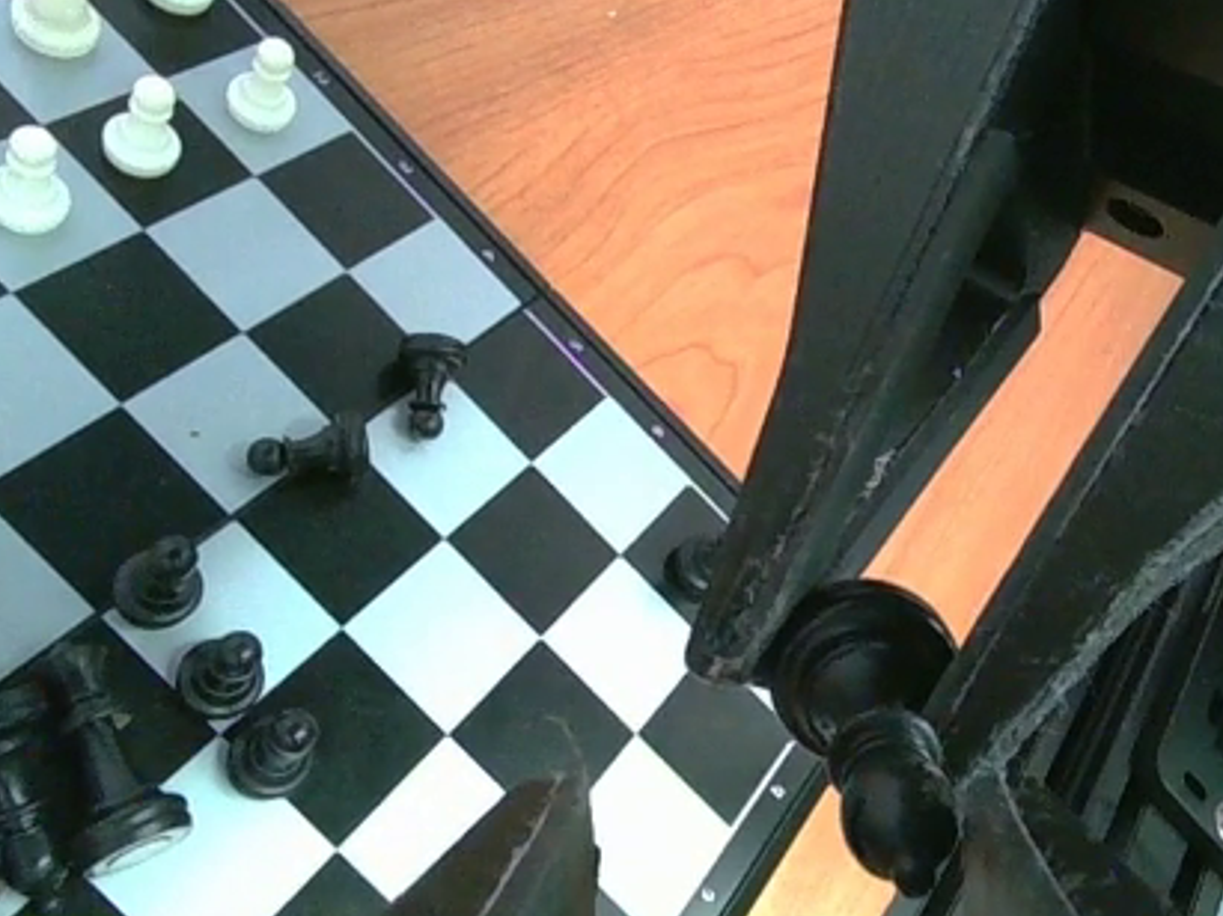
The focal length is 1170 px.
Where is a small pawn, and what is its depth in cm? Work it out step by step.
Location: (260, 96)
Endpoints: (261, 40), (261, 132)
Size in pixels = 132 - 40 = 92 px
True size ≈ 2.3 cm
Distance from the camera = focal length · true size / size in pixels = 1170 · 2.3 / 92 = 29.2 cm
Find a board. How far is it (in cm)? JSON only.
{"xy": [55, 397], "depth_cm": 23.0}
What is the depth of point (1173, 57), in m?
0.109
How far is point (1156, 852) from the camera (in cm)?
36.2
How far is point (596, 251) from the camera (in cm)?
34.8
